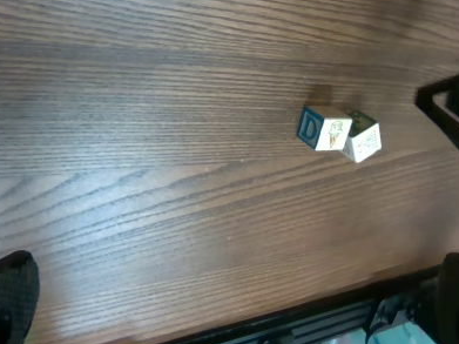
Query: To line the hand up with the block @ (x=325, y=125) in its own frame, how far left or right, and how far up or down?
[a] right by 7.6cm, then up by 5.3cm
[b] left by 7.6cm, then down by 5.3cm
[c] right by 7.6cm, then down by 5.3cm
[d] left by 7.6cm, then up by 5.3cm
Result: [c]
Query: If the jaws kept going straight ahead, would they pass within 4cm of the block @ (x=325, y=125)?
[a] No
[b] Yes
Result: [a]
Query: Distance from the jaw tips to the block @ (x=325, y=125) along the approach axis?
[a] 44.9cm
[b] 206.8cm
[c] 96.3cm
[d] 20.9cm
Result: [d]
